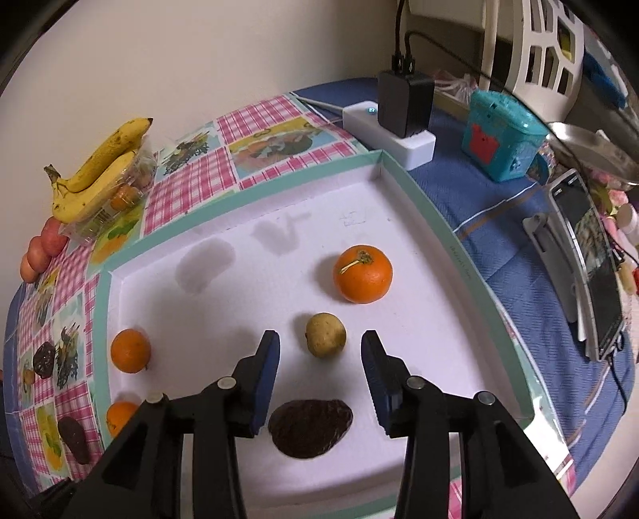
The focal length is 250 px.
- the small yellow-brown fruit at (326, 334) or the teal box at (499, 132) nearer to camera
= small yellow-brown fruit
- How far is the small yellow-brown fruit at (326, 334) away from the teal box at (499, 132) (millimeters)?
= 246
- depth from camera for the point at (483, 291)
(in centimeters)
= 12.5
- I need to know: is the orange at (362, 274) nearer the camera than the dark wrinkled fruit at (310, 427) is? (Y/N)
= N
